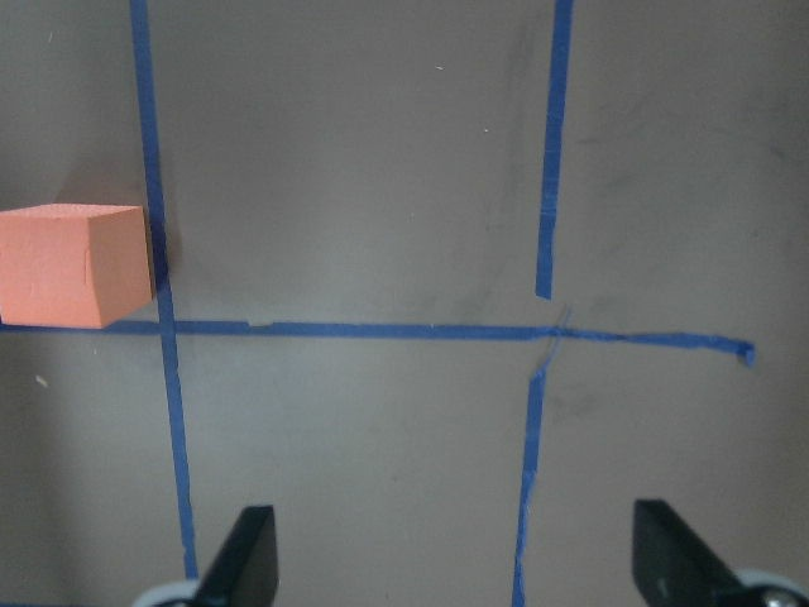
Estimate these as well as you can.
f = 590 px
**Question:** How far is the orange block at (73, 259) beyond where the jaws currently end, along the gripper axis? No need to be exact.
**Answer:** About 6 inches along the axis.

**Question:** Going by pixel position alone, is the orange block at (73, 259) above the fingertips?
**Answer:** Yes.

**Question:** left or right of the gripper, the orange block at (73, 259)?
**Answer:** Should be left.

